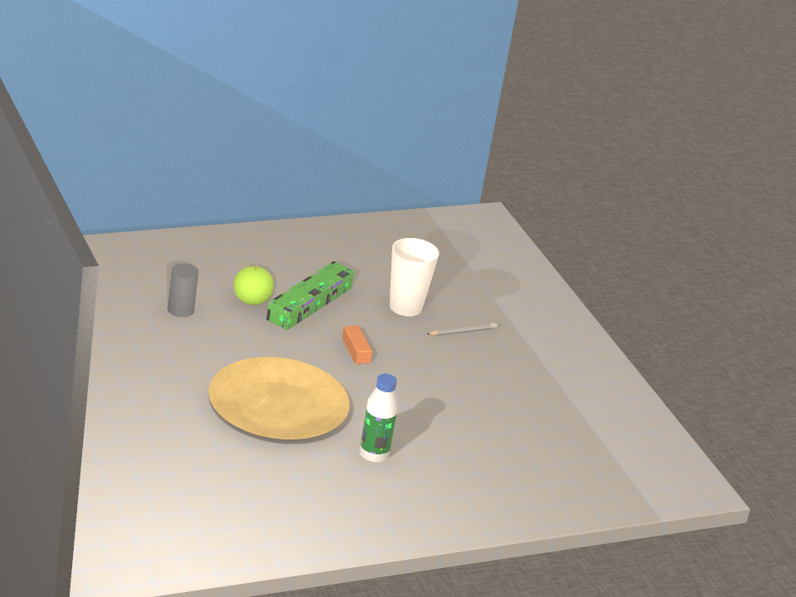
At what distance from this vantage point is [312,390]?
11.676 ft

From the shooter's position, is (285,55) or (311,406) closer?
(311,406)

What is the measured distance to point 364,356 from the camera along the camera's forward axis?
3.65 metres

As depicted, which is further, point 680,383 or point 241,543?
point 680,383

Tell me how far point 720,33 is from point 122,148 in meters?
3.01

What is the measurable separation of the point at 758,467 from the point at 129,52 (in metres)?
1.67

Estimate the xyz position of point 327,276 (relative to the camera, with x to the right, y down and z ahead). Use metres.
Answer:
(-0.118, -0.037, 3.797)

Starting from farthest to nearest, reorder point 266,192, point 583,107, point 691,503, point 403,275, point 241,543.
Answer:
1. point 583,107
2. point 266,192
3. point 403,275
4. point 691,503
5. point 241,543

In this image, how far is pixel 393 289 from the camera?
3781 mm

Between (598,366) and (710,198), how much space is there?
1.99 meters

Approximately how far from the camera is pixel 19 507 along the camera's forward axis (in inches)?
124.32

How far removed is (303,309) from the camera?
3.73m

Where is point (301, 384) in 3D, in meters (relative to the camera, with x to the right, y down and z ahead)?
(-0.153, 0.136, 3.569)

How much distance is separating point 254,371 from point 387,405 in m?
0.29

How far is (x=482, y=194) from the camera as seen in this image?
18.058 feet

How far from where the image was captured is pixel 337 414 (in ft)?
11.48

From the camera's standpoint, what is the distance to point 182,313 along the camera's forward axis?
12.103ft

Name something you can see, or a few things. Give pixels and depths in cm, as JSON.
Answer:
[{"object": "cylinder", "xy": [182, 290], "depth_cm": 366.6}, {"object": "pencil", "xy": [464, 329], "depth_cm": 377.4}]
